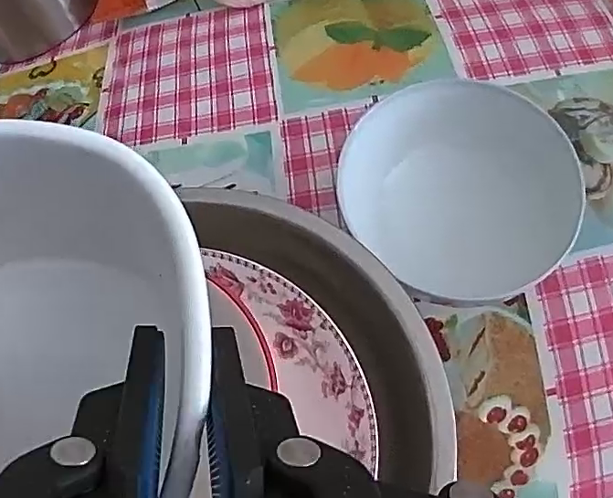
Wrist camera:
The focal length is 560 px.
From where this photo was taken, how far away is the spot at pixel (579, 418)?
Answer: Approximately 23.7 cm
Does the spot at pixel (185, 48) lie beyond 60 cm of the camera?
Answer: Nope
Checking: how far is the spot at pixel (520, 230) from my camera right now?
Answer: Approximately 25.3 cm
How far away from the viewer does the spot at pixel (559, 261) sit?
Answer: Approximately 21.8 cm
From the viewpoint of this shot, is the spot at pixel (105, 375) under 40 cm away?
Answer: Yep
